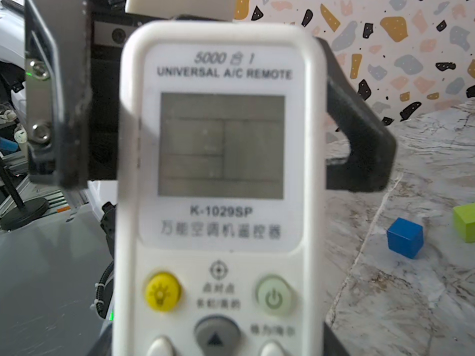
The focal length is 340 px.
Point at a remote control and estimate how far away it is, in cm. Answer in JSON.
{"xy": [222, 169], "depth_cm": 7.5}
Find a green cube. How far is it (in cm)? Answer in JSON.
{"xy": [471, 218], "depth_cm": 40.5}
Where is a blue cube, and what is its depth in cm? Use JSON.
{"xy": [405, 233], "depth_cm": 41.6}
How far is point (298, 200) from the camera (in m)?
0.075
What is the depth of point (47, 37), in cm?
9.3
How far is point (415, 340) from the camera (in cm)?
34.0
